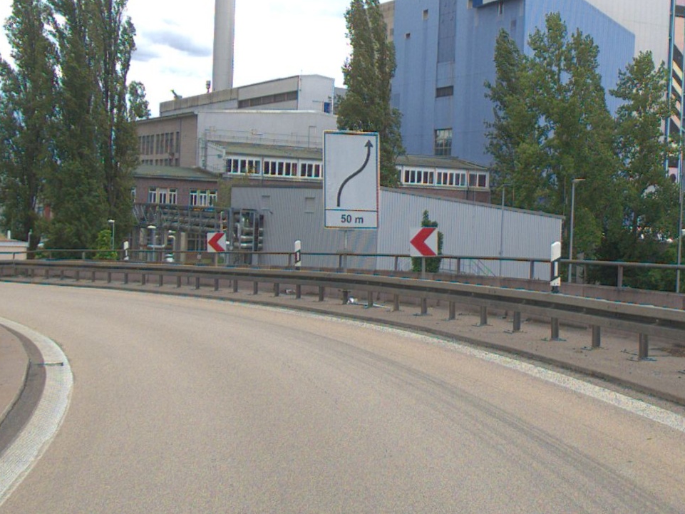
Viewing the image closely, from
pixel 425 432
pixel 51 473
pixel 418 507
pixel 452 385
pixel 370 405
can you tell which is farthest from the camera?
pixel 452 385

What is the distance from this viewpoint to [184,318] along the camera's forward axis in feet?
77.8

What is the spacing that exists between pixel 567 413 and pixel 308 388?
3.32 metres

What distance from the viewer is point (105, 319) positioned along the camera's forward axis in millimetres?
24600

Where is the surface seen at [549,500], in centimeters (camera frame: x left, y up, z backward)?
(-123, -138, -678)

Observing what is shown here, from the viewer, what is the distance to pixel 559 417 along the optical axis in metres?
9.75

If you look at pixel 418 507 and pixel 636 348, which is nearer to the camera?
pixel 418 507

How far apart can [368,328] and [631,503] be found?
12862 mm

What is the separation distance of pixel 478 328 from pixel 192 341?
456cm

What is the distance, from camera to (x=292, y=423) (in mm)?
10154

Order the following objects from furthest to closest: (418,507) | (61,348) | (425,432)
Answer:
(61,348) > (425,432) > (418,507)

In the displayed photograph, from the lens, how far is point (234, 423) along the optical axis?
10248 mm

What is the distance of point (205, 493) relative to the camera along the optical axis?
24.1ft

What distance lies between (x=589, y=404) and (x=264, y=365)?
5.45 m

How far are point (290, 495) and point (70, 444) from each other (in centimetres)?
282

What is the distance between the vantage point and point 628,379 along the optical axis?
11.6 metres

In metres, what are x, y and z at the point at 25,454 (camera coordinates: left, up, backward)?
(2.39, -1.42, -8.95)

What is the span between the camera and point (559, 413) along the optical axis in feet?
32.9

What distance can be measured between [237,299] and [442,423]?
18.9 m

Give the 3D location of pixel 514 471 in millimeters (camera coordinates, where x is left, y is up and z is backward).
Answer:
(-1153, -1375, -7684)

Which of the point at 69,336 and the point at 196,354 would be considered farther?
the point at 69,336

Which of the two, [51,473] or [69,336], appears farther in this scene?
[69,336]

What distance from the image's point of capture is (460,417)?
395 inches
